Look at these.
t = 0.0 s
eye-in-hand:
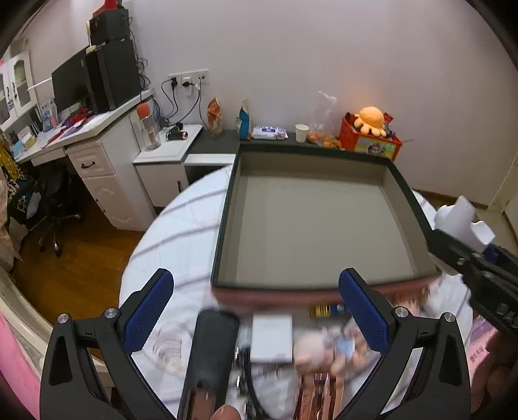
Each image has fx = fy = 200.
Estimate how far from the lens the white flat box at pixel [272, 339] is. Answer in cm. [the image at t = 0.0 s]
approx. 16.1 centimetres
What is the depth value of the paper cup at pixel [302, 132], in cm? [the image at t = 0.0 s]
approx. 100.0 centimetres
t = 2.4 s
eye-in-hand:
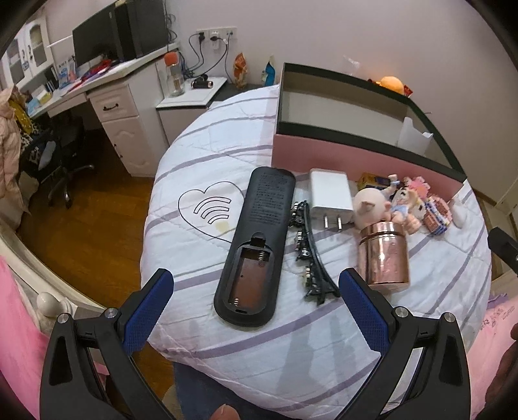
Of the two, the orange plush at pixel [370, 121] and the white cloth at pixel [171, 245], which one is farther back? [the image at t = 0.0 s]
the orange plush
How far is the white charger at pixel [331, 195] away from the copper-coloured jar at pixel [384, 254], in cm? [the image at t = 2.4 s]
approx. 7.1 centimetres
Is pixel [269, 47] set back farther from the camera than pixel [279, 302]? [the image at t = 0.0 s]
yep
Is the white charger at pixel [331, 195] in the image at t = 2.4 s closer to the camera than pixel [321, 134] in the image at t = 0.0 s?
yep
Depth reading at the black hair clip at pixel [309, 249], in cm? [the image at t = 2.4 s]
approx. 15.7 centimetres
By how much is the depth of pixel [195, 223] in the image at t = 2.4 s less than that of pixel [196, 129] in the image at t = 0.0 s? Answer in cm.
90.6 centimetres
